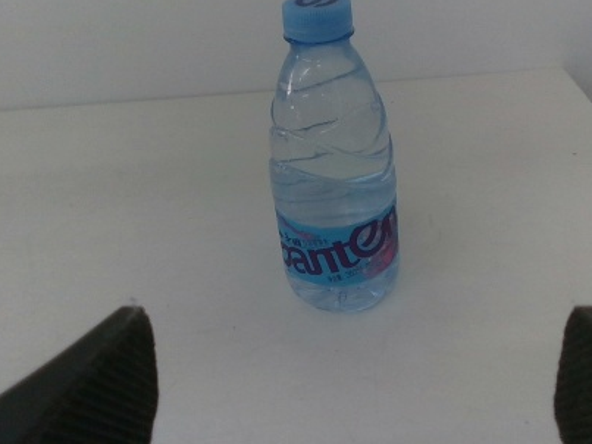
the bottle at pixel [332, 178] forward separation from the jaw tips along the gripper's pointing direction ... 0.20 m
